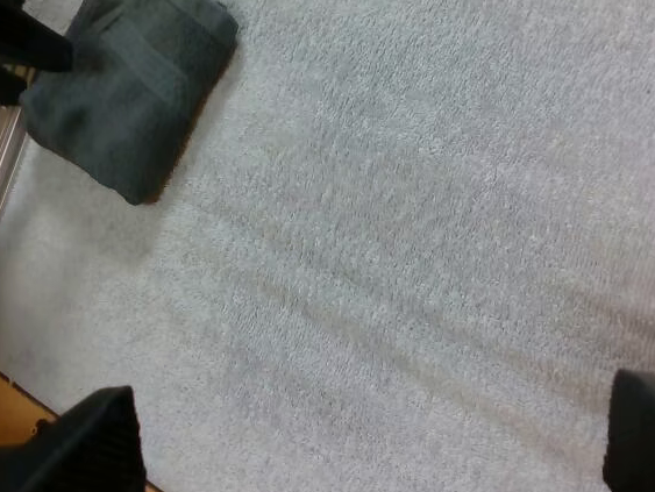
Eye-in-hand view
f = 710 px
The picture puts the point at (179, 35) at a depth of 48 centimeters.
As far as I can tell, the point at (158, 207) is 51 centimeters from the camera.
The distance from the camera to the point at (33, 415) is 54 centimeters.
